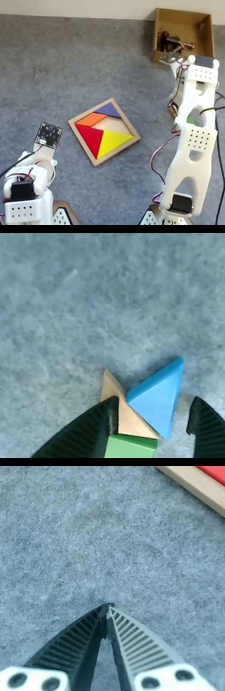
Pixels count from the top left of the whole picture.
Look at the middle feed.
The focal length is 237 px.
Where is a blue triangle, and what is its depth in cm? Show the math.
Position in the image: (157, 393)
Edges: (130, 389), (177, 399)
Span in pixels = sqrt((177 - 130)^2 + (399 - 389)^2) = 48 px
Real span ≈ 2.4 cm
Distance = focal length * real span / span in pixels = 237 * 2.4 / 48 = 11.8 cm
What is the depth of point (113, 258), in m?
0.10
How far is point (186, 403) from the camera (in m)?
0.12
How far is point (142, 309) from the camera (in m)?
0.10
